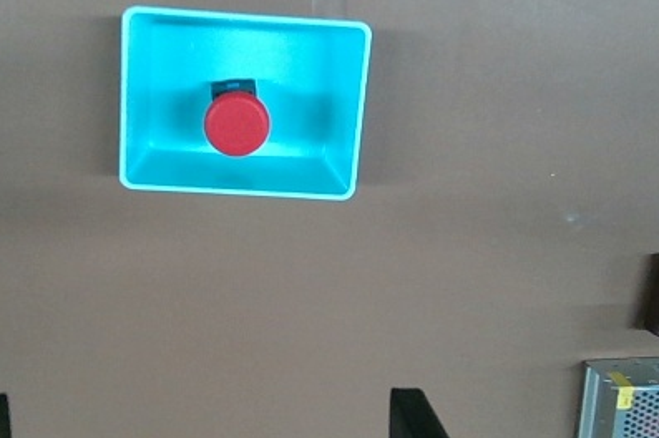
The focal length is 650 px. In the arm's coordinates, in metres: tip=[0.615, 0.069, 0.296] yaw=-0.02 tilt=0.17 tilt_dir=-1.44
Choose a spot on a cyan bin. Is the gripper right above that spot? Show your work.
Cyan bin: at (146, 97)
Going straight down, the gripper lands at: (218, 145)
Gap right in the picture ≈ -0.048 m
Gap up in the picture ≈ 0.037 m
Picture right, in the arm's axes = (cos(yaw), sin(yaw)) = (cos(-0.02), sin(-0.02)) = (1.000, -0.020)
Picture up, in the arm's axes = (-sin(yaw), cos(yaw)) = (0.020, 1.000)
Move = gap right × picture right + gap up × picture up = -0.048 × (1.000, -0.020) + 0.037 × (0.020, 1.000) = (-0.047, 0.038) m
Target = tip + move = (0.615, 0.069) + (-0.047, 0.038) = (0.568, 0.107) m
Length of the move = √((-0.047)² + 0.038²) = 0.060 m
Lined up (within 0.02 m)? 0.060 ≥ 0.02, so no
